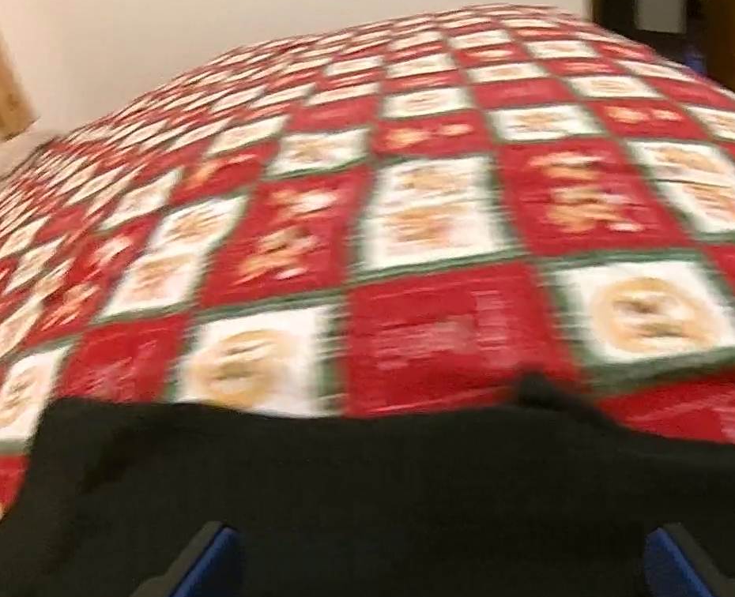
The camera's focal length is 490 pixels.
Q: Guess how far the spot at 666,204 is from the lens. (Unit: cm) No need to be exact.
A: 24
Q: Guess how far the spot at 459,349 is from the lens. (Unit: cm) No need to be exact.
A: 19
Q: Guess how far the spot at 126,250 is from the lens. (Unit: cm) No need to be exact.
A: 36
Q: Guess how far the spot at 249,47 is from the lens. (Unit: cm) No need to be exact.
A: 128
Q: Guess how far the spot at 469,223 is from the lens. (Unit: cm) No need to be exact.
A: 27
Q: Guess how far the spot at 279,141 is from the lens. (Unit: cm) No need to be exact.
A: 44
